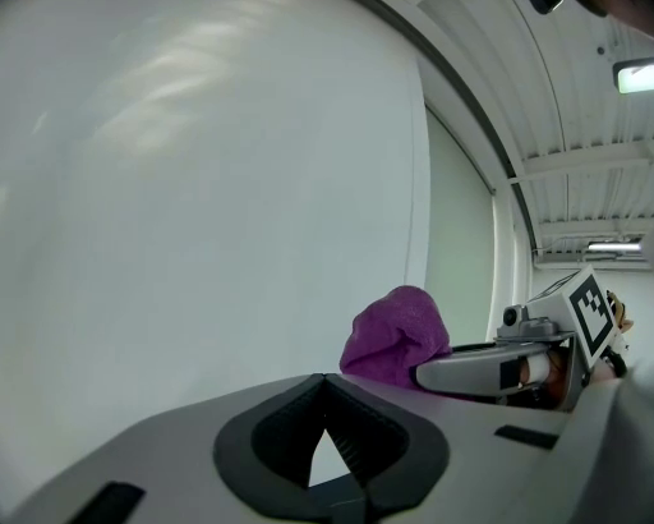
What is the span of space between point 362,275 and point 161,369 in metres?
0.42

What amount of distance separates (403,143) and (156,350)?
0.79m

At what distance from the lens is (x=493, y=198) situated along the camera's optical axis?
5.890ft

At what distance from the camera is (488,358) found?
9.2 centimetres

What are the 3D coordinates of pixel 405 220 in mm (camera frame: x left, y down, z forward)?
(-220, -119, 522)

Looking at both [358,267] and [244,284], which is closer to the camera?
[244,284]

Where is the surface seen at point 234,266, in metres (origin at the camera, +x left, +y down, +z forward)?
(0.150, 0.005, 0.295)

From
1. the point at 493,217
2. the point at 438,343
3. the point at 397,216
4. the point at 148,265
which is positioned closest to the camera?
the point at 438,343

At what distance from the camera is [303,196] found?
366 mm

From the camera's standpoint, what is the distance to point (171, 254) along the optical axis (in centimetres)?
24.7

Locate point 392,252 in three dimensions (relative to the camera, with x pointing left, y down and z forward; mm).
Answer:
(-169, -26, 484)

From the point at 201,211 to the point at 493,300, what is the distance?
2.33 metres

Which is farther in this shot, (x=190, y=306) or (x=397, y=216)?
(x=397, y=216)

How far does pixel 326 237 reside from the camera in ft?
1.26

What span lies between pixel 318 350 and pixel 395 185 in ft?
1.53

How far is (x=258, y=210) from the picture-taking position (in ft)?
1.05

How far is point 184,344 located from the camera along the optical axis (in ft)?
0.80

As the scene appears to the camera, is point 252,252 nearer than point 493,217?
Yes

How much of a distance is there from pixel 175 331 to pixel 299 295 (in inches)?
8.57

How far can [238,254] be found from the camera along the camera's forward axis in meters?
0.30

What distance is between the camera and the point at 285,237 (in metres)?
0.34

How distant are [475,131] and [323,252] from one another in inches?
73.05

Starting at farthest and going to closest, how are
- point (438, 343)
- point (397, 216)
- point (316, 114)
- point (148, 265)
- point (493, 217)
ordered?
point (493, 217), point (397, 216), point (316, 114), point (148, 265), point (438, 343)
